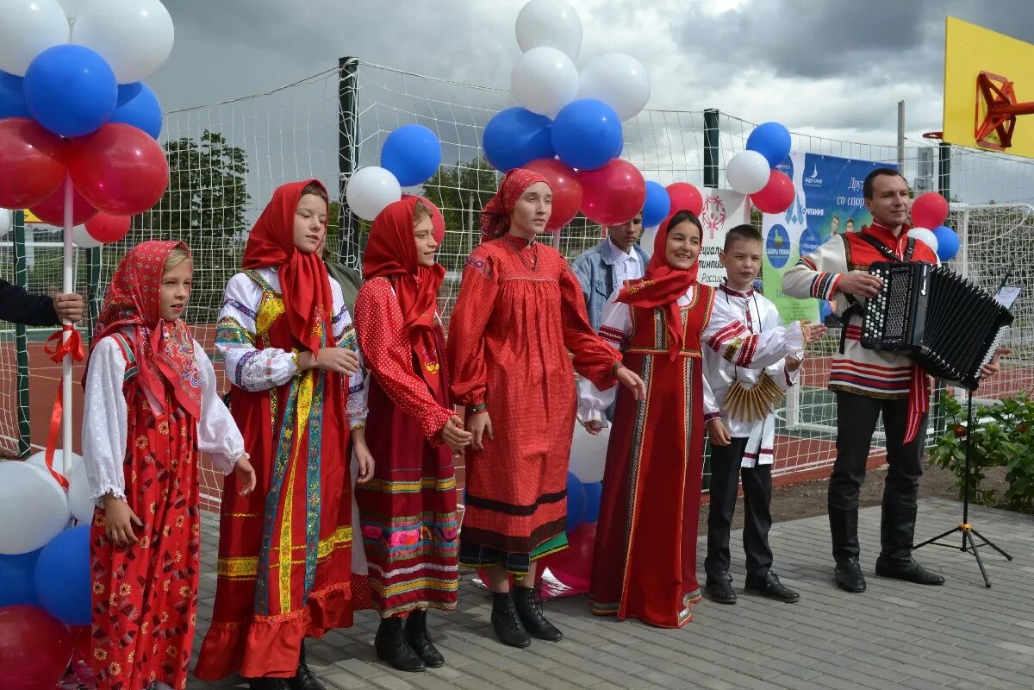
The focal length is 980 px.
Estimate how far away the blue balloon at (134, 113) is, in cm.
413.3
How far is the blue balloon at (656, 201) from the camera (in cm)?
612.1
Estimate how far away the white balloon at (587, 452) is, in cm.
513.7
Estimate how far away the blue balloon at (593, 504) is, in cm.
517.2
